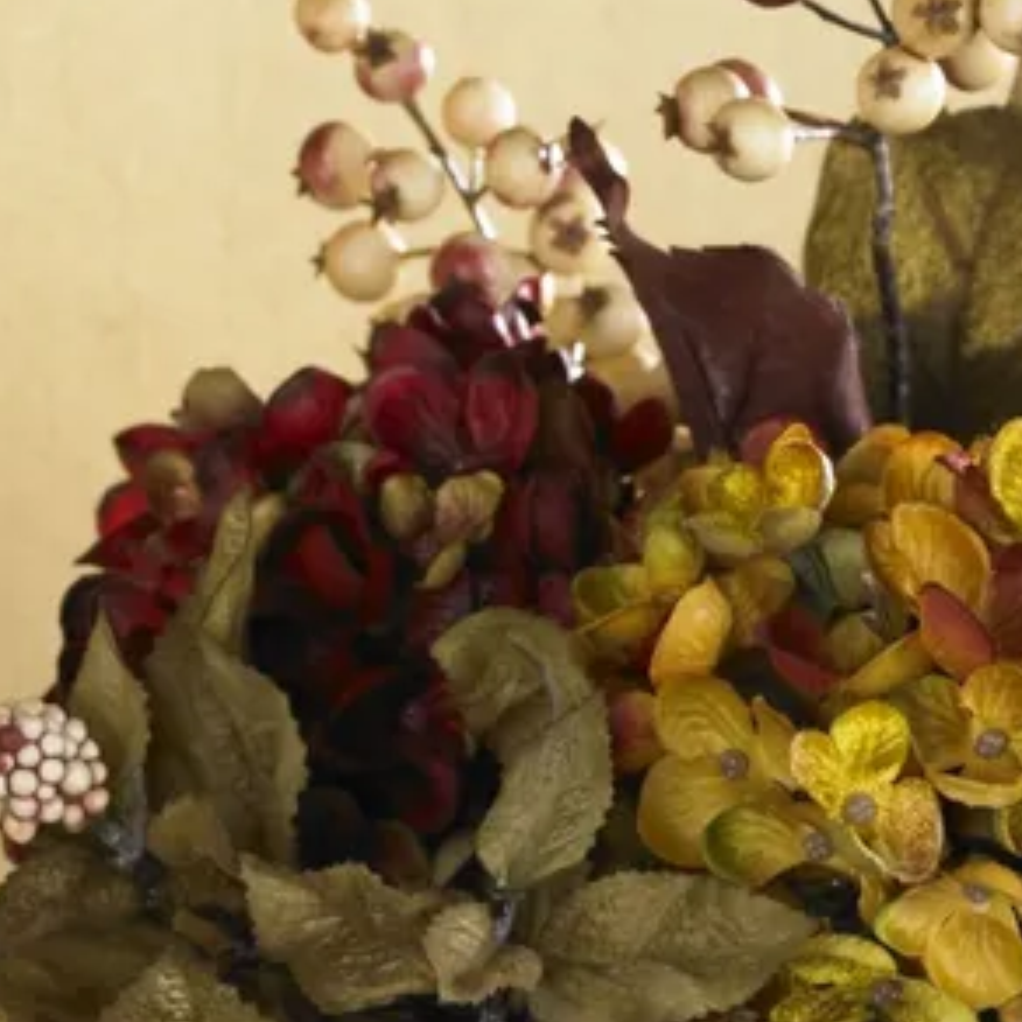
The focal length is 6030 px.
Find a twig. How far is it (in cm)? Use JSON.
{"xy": [887, 274], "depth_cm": 105.8}
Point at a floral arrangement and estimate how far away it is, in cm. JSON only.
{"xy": [936, 785], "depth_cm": 98.6}
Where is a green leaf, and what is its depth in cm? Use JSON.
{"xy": [1016, 264], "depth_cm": 107.3}
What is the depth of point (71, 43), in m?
1.347
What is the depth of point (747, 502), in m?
1.011
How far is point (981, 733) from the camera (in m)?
0.988
